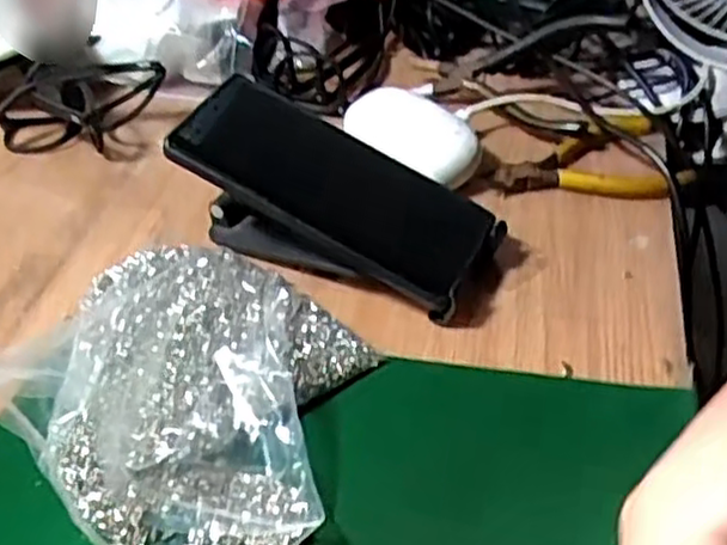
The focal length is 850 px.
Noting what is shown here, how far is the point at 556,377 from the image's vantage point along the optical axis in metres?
0.39

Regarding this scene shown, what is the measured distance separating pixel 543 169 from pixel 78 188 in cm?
28.9

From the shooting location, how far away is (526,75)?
619 millimetres

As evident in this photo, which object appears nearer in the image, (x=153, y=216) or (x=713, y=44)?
(x=153, y=216)

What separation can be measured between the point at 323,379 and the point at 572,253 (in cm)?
16.5

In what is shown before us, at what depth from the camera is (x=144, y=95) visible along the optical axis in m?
0.58

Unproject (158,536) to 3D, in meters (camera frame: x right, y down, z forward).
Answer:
(-0.082, 0.105, 0.333)

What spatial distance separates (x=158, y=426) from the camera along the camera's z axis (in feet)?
1.18

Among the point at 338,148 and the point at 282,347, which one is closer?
the point at 282,347

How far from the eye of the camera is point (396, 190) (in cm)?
46.5

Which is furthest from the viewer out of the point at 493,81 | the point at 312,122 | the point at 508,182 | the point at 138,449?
the point at 493,81

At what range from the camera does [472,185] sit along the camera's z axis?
519 mm

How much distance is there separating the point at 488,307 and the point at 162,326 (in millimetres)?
162

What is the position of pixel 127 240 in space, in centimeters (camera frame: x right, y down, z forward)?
(-13.6, -1.8, 48.7)

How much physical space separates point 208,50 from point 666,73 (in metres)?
0.32

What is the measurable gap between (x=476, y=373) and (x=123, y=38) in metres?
0.37

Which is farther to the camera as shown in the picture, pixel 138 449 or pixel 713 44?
pixel 713 44

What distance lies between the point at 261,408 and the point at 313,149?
164 millimetres

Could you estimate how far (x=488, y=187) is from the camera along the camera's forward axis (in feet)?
1.66

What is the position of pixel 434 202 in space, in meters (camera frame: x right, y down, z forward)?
(0.039, -0.038, 0.463)

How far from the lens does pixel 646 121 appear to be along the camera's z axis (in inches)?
21.28

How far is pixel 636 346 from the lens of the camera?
1.326 feet

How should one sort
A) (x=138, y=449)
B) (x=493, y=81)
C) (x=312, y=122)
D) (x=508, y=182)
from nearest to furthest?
(x=138, y=449) < (x=312, y=122) < (x=508, y=182) < (x=493, y=81)
